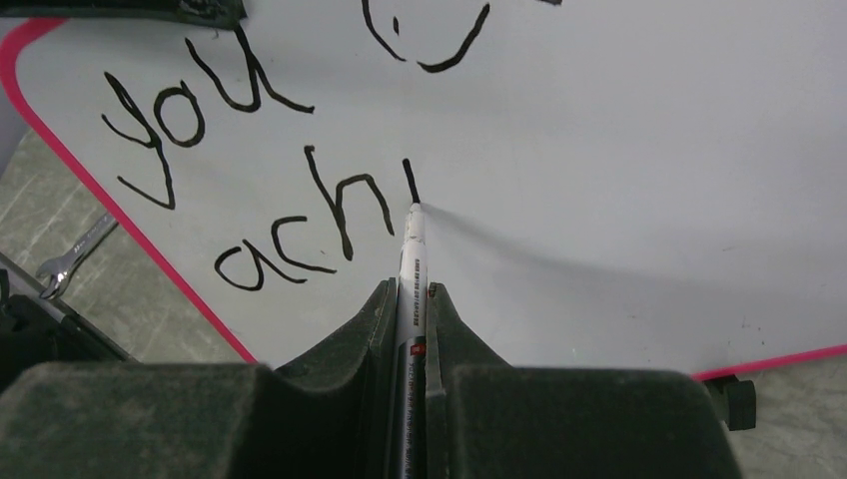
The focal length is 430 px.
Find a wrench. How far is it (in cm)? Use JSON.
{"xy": [60, 266], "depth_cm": 46.5}
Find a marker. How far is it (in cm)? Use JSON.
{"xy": [407, 438], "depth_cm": 8.8}
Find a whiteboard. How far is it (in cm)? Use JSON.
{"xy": [615, 129], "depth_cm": 16.5}
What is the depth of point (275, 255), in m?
0.21
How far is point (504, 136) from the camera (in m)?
0.17
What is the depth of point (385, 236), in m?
0.20
